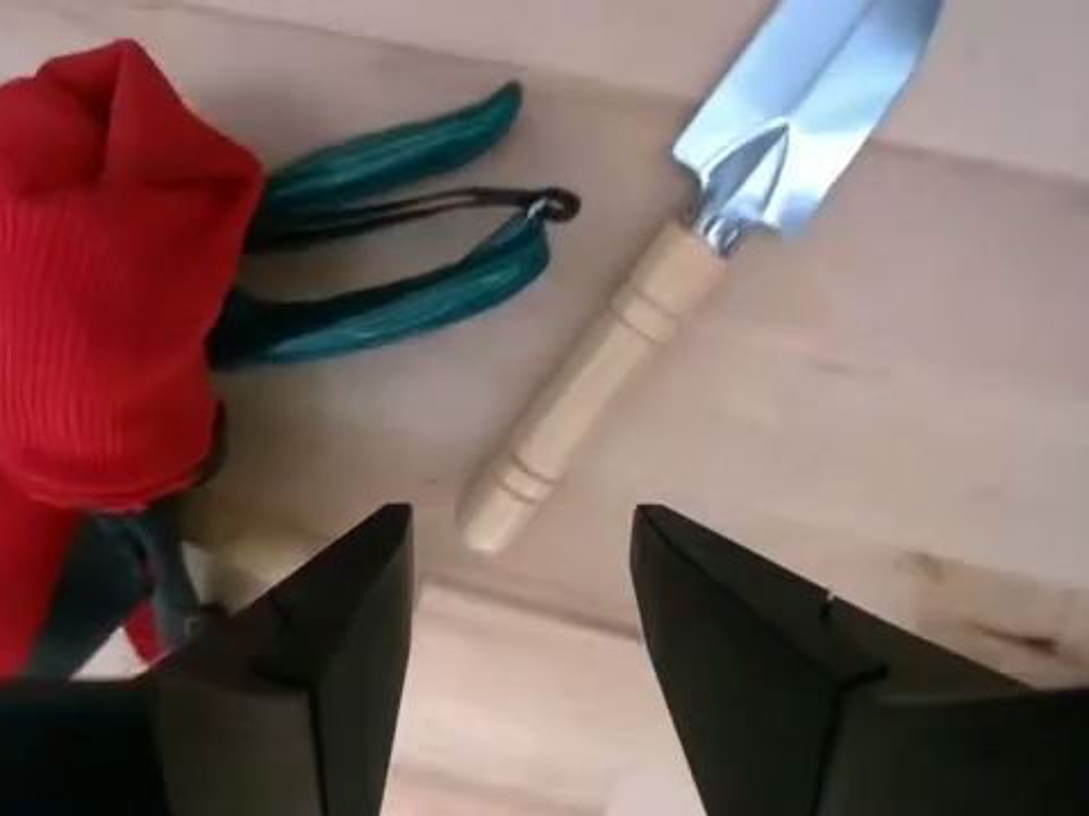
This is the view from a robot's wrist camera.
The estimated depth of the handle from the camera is 6.5 inches.
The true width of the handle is 0.6 inches.
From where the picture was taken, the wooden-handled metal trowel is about 6.2 inches away.
